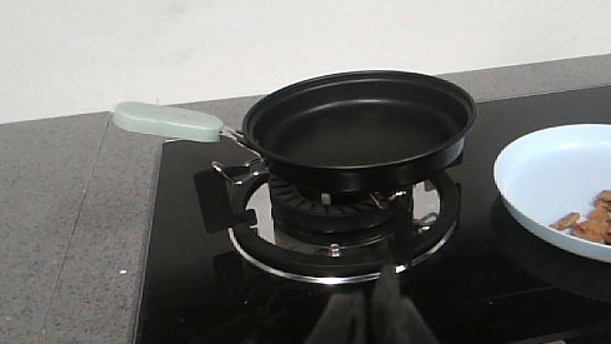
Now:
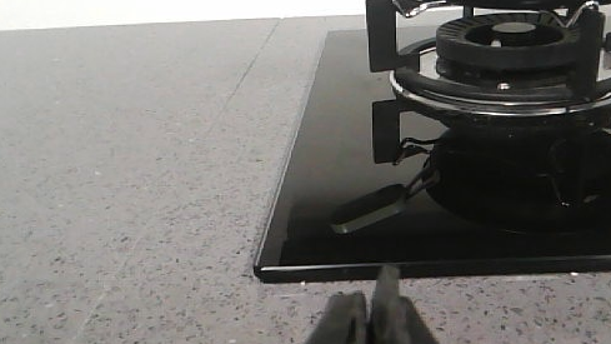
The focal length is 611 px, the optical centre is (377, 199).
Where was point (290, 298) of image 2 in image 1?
out of view
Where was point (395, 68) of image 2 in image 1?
[231, 225]
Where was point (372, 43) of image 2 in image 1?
[205, 211]
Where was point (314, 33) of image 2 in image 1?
[148, 143]
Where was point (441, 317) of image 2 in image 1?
out of view
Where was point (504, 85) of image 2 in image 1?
[334, 247]
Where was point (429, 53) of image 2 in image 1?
[264, 195]
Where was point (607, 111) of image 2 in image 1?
[426, 267]
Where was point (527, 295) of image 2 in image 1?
out of view
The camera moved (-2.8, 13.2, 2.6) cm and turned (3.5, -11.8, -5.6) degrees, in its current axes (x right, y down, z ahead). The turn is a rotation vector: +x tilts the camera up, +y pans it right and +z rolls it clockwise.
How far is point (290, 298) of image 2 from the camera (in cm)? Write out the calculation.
Match in image 1: out of view, so can't triangulate
Estimated depth ≈ 23.3 cm
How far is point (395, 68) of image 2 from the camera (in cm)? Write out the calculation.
Match in image 1: (231, 225)
Lens distortion: small
Without the rotation = (231, 225) rotated by (-3.5, 11.8, 5.6) degrees = (355, 253)
Shift in y = 253 - 68 = 185 px
Pixels from centre = 253 - 199 = 54 px
Depth = (focal length × move down - pixels from centre × move ahead) / shift = (611 × 13.2 - 54 × 2.6) / 185 = (8065.2 - 140.4) / 185 = 7924.8 / 185 = 42.8 cm
